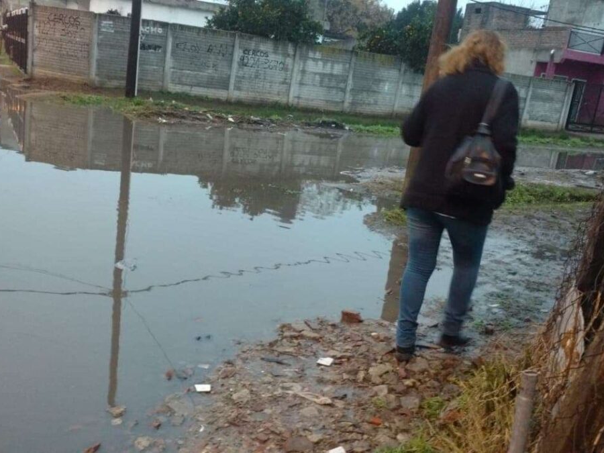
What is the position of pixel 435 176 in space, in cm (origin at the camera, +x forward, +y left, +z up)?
(345, -74, 28)

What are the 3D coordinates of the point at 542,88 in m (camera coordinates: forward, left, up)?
(27.19, -10.50, 6.01)

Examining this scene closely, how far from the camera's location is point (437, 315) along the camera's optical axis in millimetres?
4861

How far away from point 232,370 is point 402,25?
1438 inches

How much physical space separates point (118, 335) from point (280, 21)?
1960 cm

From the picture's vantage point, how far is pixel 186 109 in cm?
1624

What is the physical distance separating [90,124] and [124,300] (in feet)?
29.8

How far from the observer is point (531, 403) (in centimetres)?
213

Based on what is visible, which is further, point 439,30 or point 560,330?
point 439,30

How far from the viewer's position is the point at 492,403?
2900mm

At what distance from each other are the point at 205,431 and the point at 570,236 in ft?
20.4

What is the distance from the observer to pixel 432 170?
11.4ft

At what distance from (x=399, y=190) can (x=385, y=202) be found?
917mm

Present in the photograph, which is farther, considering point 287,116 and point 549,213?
point 287,116

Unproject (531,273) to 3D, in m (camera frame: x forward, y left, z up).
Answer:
(6.20, -2.28, -0.47)

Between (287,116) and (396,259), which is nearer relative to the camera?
(396,259)

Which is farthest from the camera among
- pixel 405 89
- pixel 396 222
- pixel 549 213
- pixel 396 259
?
pixel 405 89

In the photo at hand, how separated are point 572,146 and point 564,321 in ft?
77.1

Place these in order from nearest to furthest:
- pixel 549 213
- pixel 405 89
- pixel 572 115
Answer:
pixel 549 213 → pixel 405 89 → pixel 572 115

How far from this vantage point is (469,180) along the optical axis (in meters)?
3.20

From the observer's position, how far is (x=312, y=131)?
17.4m

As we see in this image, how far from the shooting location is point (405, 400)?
3338mm

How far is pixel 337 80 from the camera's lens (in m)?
23.2
